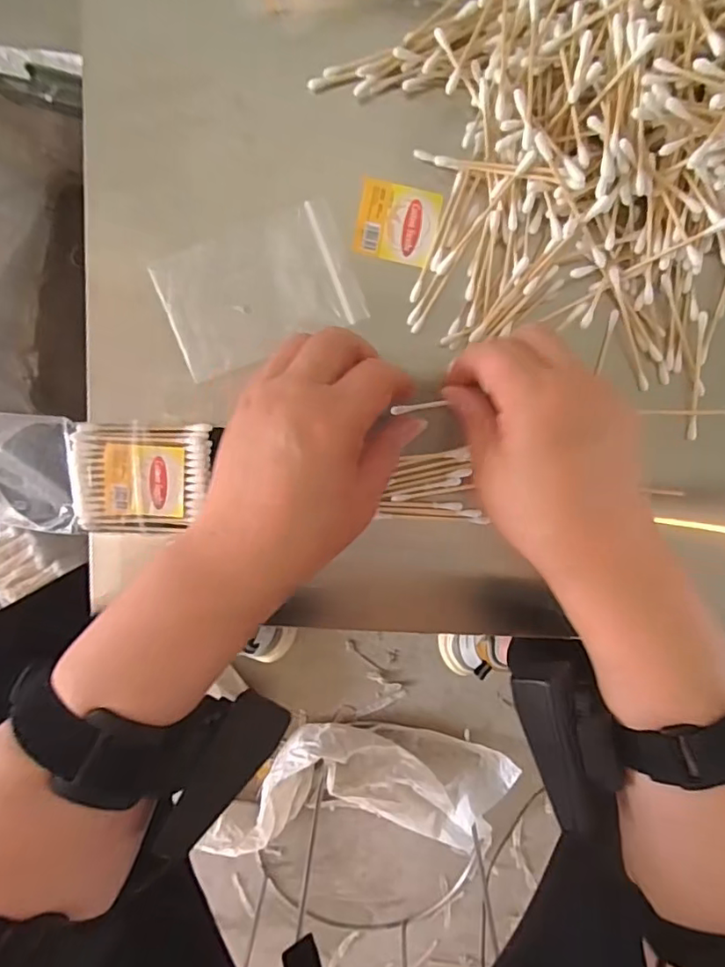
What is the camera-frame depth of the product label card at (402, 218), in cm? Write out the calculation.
Opposite edges: (357, 214), (434, 232)
Physical span parallel to the image plane ≈ 4.3 cm
Span in pixels = √((434 − 357)² + (232 − 214)²) = 79 px
Focal length ≈ 550 px
Distance from the camera = focal length × physical span ÷ span in pixels = 550 × 4.3 ÷ 79 = 29.9 cm
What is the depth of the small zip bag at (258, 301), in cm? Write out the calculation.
Opposite edges: (168, 322), (347, 253)
Physical span parallel to the image plane ≈ 10.4 cm
Span in pixels = √((347 − 168)² + (322 − 253)²) = 192 px
Distance from the camera = focal length × physical span ÷ span in pixels = 550 × 10.4 ÷ 192 = 29.8 cm
